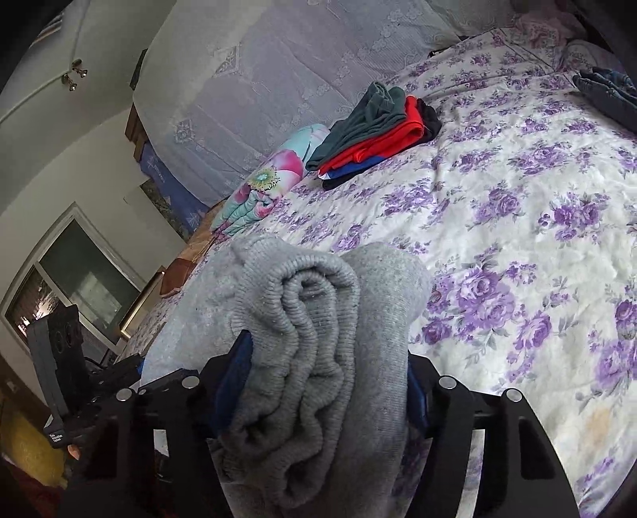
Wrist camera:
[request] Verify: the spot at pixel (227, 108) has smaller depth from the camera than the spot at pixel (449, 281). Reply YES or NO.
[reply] NO
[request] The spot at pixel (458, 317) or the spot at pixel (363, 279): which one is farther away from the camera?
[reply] The spot at pixel (458, 317)
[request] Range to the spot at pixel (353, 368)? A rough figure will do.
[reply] 86 mm
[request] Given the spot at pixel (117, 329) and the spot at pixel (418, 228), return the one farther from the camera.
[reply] The spot at pixel (117, 329)
